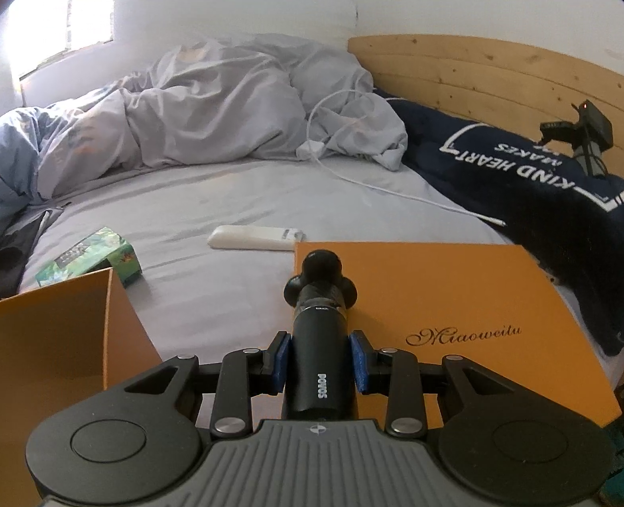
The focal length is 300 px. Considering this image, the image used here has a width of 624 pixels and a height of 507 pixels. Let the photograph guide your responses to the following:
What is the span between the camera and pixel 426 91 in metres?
0.794

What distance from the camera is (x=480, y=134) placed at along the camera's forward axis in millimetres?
501

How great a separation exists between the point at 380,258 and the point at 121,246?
27.1cm

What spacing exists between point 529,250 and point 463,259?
16.6cm

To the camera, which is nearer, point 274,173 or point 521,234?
point 521,234

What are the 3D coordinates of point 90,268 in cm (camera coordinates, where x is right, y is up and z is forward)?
(-23.0, -1.2, 24.7)

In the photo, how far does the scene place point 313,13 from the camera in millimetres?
932

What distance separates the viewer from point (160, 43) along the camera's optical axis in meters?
0.779

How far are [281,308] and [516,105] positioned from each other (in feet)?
2.387

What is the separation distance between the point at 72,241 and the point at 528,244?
2.248 ft

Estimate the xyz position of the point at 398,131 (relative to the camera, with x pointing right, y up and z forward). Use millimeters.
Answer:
(192, 277, 613)

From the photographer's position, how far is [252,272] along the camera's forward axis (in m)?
0.314

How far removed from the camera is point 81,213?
45.4cm

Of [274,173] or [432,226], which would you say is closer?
[432,226]

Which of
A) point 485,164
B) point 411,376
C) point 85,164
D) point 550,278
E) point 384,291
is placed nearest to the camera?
point 411,376

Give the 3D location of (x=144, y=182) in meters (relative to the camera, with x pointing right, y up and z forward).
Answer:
(-0.353, 0.152, 0.545)

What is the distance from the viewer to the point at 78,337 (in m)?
0.157

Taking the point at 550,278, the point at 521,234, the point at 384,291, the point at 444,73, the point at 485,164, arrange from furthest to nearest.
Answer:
the point at 444,73
the point at 485,164
the point at 521,234
the point at 550,278
the point at 384,291

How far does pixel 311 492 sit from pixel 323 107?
0.783m

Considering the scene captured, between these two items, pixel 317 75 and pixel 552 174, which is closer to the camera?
pixel 552 174

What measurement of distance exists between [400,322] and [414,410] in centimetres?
14.8

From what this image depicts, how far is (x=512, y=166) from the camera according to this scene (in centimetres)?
38.3

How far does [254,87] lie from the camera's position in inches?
24.33
